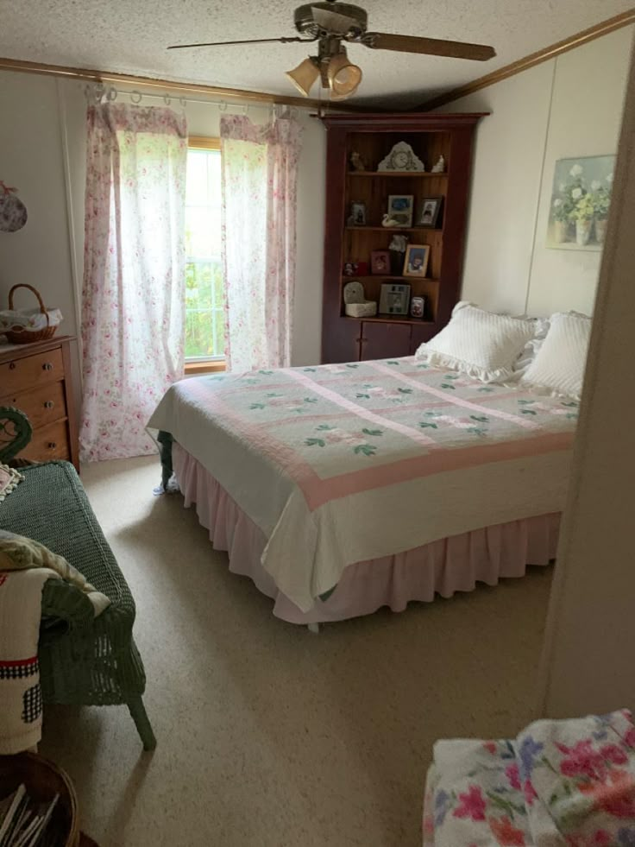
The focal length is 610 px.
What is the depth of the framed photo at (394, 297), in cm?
448.8
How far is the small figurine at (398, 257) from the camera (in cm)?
448.4
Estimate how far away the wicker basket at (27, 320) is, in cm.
314.6
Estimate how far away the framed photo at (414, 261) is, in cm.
433.6
